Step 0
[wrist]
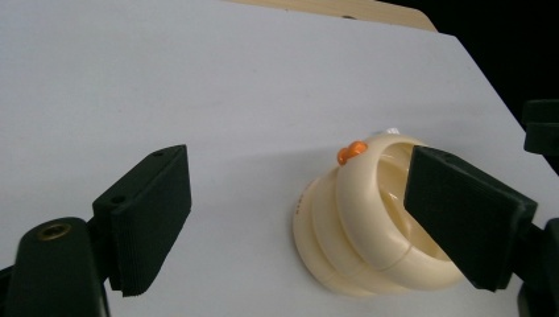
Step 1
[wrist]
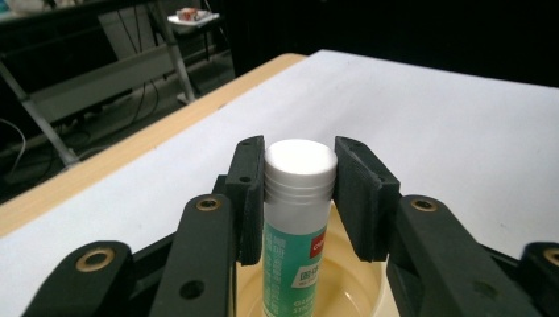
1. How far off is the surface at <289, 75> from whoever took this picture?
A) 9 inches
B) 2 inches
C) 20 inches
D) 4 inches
C
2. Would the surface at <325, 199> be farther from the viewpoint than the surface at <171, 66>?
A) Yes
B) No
B
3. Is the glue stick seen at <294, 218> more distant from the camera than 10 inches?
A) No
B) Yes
A
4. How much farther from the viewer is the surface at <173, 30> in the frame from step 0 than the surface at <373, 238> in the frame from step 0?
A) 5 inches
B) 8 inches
A
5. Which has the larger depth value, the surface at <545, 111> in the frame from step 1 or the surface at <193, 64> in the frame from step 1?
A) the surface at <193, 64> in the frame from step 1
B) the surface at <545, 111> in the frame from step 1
A
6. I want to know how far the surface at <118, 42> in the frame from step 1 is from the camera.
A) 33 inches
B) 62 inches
B
